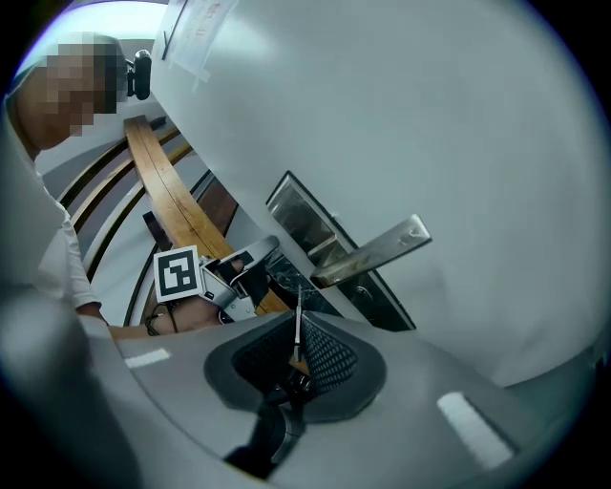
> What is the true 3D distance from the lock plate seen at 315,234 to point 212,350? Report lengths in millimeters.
166 millimeters.
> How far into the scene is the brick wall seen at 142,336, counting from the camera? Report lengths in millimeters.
I can't tell, because I don't see any brick wall.
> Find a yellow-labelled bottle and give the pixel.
I can't see the yellow-labelled bottle here.
